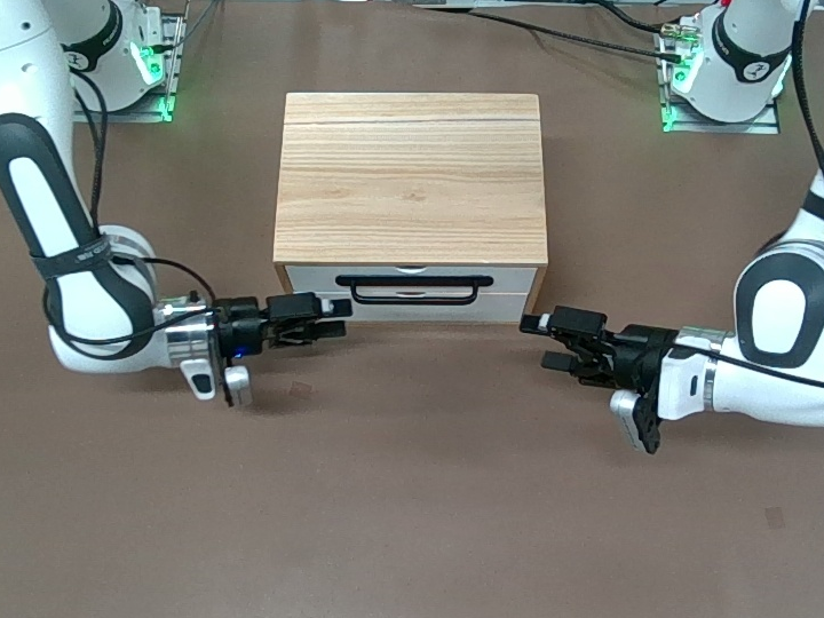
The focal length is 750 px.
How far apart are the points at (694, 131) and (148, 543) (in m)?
1.082
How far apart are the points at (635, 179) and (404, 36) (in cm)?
47.7
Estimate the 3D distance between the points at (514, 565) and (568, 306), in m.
0.404
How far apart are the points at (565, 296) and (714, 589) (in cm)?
47.2
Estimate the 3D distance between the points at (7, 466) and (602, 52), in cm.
117.6
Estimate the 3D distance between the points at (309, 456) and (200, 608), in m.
0.251
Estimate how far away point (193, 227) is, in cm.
119.9
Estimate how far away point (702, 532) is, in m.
1.041
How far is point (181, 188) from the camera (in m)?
1.229
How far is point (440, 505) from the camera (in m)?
1.057
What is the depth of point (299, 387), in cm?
111.3
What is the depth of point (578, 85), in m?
1.286
